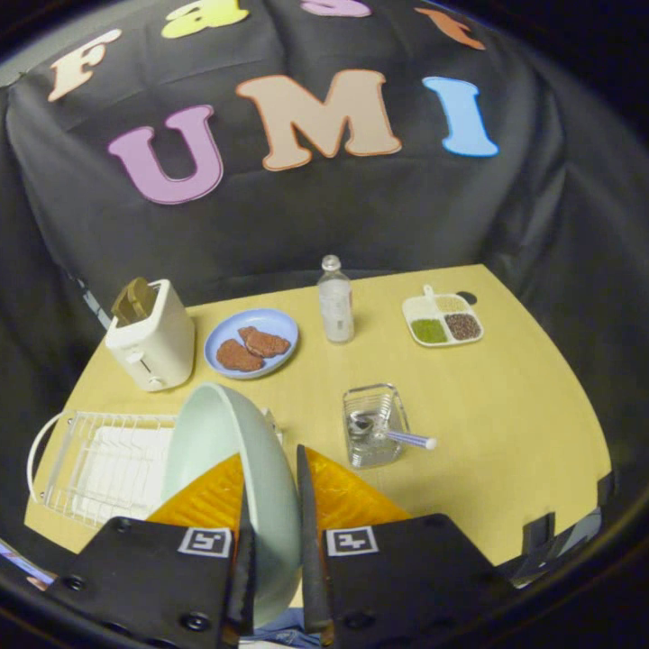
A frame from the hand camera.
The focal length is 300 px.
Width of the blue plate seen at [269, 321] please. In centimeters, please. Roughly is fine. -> Just about 21 centimeters.
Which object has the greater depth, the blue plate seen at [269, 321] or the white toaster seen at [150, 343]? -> Farther: the blue plate
